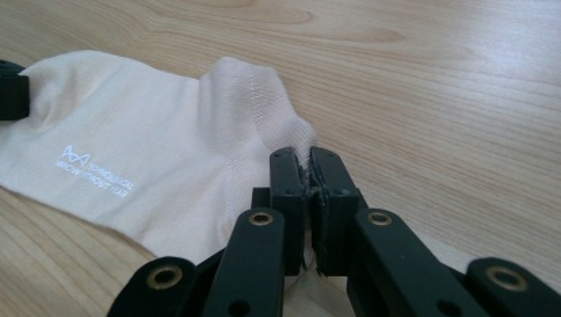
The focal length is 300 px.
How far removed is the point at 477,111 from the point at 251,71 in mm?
94

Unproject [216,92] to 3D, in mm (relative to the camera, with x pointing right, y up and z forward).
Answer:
(-26, 26, 117)

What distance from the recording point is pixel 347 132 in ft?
0.409

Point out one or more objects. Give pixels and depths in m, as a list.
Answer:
- sock (161, 163): 0.108 m

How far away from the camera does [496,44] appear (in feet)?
0.455

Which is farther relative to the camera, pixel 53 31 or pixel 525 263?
pixel 53 31

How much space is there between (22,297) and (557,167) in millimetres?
200

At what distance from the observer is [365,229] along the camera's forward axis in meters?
0.066

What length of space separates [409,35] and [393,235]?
123 millimetres

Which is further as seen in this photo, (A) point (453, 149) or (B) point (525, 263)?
(A) point (453, 149)

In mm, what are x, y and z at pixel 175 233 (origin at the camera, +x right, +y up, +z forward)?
(-33, -23, 92)

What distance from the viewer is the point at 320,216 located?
7.7cm

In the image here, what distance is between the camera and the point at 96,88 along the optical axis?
0.479ft

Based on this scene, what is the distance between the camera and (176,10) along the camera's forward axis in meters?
0.191

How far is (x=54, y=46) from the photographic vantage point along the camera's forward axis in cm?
18.8

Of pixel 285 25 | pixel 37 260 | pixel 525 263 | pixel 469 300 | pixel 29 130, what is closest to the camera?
pixel 469 300

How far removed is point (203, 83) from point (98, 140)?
0.051 m

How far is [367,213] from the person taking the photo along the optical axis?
0.238ft
